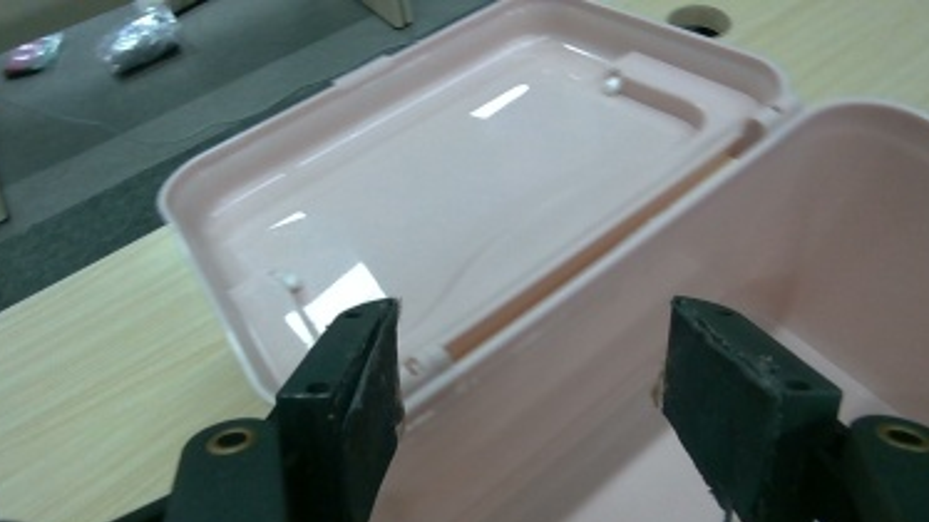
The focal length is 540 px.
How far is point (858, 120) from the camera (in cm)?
18.1
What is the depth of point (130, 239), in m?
1.164
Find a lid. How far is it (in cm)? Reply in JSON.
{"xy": [438, 187], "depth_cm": 22.6}
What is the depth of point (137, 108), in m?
1.425
